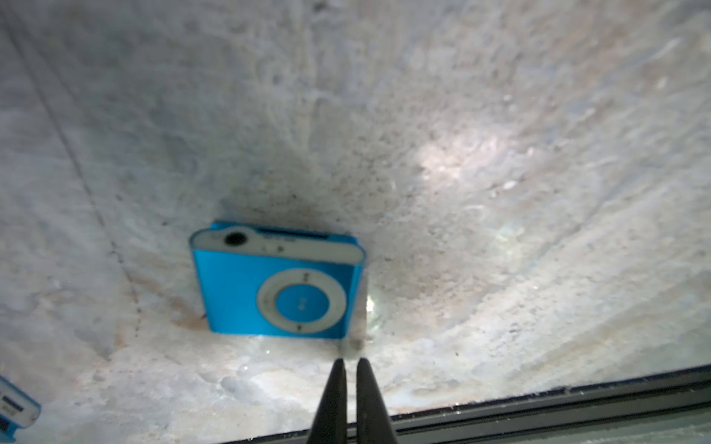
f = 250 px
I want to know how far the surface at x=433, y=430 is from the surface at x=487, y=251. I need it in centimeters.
12.2 centimeters
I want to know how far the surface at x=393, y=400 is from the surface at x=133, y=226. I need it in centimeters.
12.5 centimeters
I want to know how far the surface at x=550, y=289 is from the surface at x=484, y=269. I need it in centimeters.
2.7 centimeters
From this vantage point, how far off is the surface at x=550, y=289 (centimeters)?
8.3 centimeters
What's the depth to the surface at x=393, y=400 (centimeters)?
12.2 centimeters
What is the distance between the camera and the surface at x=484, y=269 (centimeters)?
7.7 centimeters
